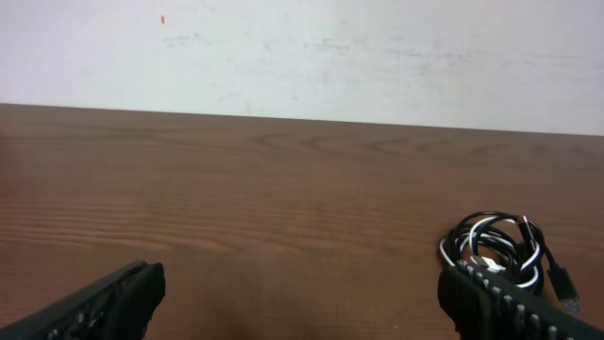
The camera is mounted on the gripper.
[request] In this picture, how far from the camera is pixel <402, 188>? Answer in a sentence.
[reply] Along the camera's viewing axis, pixel <402, 188> is 43.3 centimetres out.
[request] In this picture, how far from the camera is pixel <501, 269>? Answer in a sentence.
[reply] Along the camera's viewing axis, pixel <501, 269> is 28.4 centimetres out.
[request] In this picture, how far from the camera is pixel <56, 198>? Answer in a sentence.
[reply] Along the camera's viewing axis, pixel <56, 198> is 35.7 centimetres out.
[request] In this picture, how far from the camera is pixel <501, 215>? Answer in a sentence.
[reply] Along the camera's viewing axis, pixel <501, 215> is 33.0 centimetres out.
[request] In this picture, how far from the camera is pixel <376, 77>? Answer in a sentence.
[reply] Along the camera's viewing axis, pixel <376, 77> is 57.6 centimetres out.
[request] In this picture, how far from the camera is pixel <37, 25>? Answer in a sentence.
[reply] Along the camera's viewing axis, pixel <37, 25> is 50.8 centimetres out.
